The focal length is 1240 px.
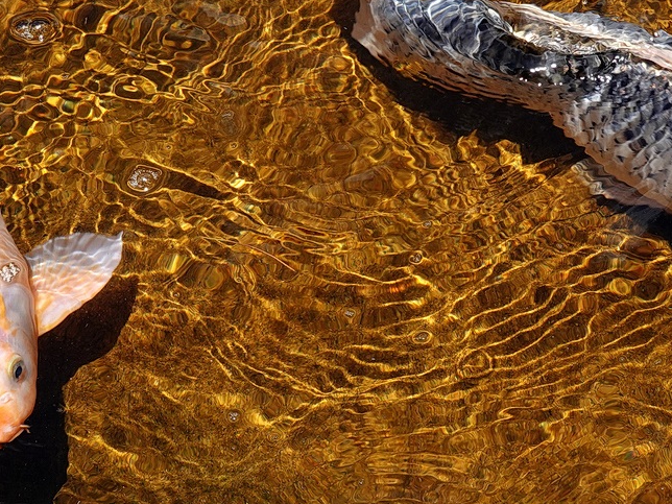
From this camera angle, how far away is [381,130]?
5.31 metres

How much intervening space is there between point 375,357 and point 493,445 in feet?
1.87

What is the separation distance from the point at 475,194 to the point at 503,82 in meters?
0.49

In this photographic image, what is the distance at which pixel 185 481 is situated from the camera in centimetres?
464

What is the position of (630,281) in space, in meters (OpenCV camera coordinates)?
(1.16, 0.12, 4.86)

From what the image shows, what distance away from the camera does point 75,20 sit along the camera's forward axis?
5632 mm

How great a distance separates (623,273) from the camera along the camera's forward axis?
488 cm

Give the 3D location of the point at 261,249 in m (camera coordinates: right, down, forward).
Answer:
(-0.30, -0.01, 5.08)

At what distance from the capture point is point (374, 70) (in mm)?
5452

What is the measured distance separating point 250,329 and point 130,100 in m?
1.22

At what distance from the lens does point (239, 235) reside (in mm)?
5117

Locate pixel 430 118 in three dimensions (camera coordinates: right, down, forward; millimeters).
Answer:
(409, -577, 5328)

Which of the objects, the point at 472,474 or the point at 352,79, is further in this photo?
the point at 352,79

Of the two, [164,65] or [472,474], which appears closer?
[472,474]

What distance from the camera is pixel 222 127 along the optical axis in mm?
5344

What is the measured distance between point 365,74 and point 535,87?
793mm

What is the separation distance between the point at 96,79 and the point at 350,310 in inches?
62.6

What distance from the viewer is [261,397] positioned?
478 cm

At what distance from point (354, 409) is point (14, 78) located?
215 centimetres

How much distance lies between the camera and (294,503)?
4.55 meters
